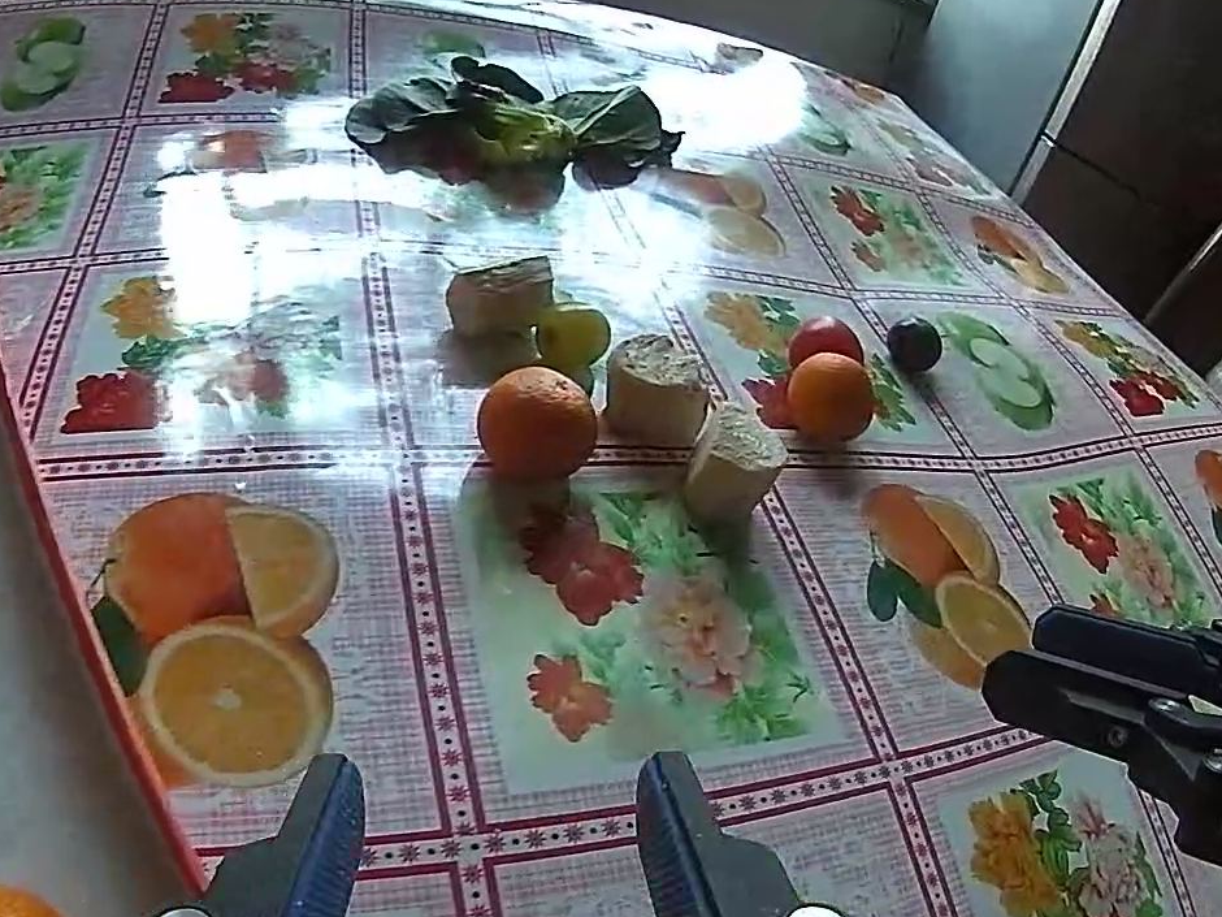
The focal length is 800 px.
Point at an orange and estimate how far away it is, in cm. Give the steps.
Position in the image: (533, 415)
Opposite edges: (477, 422), (596, 422)
Size in pixels = 596 - 477 = 119 px
Actual size ≈ 3.5 cm
Depth = focal length × actual size / size in pixels = 800 × 3.5 / 119 = 23.5 cm
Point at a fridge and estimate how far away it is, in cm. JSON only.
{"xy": [1118, 133], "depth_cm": 98.4}
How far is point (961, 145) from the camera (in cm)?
129.1
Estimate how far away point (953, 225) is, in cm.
44.7
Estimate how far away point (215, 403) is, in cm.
24.7
